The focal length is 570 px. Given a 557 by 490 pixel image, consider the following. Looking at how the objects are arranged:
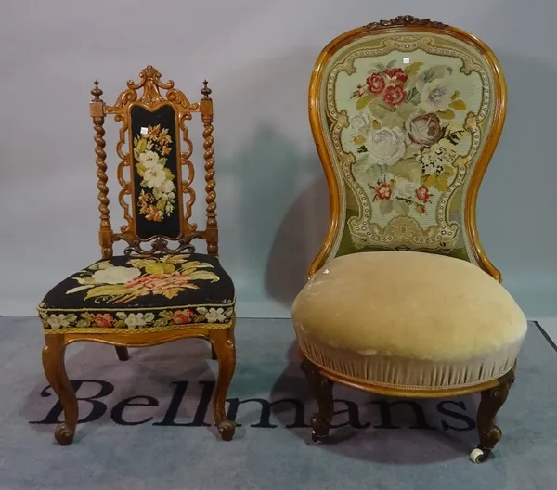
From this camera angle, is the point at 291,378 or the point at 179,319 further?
the point at 291,378

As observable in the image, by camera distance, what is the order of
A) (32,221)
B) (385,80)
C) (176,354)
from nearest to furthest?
1. (385,80)
2. (176,354)
3. (32,221)

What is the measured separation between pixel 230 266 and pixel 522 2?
1.60m

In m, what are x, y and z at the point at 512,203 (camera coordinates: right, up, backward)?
(1.00, 0.18, -2.45)

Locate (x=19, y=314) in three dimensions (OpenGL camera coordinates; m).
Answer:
(-1.12, -0.30, -2.48)

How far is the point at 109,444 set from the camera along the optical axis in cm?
158

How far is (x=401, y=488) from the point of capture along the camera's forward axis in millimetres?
1411

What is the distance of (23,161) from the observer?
2.54m

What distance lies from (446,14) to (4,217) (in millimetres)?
2107

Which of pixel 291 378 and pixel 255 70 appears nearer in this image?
pixel 291 378

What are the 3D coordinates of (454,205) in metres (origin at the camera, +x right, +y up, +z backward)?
(0.55, 0.12, -1.80)

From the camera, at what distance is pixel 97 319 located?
1489mm

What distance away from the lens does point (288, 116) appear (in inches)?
93.9

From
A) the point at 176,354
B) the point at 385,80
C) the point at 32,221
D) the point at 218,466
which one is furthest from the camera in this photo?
the point at 32,221

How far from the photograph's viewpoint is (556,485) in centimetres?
142

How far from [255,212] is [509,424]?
1320mm

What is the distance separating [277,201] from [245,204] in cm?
14

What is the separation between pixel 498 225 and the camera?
8.14 ft

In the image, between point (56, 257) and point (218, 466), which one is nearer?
point (218, 466)

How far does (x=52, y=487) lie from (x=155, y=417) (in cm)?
36

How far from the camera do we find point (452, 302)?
1.40 m

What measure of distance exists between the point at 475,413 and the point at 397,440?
30cm

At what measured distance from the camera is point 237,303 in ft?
8.41
